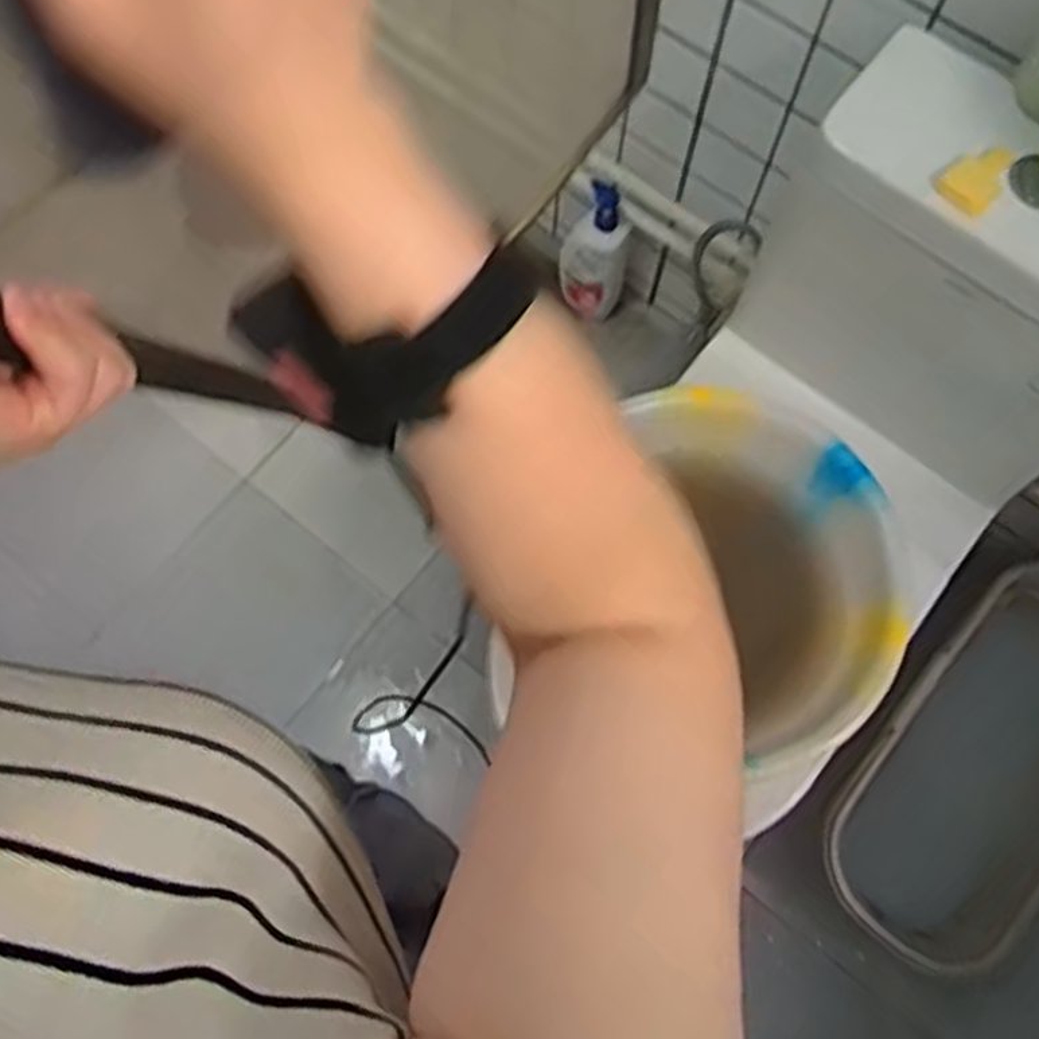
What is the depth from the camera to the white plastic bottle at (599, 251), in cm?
151.4
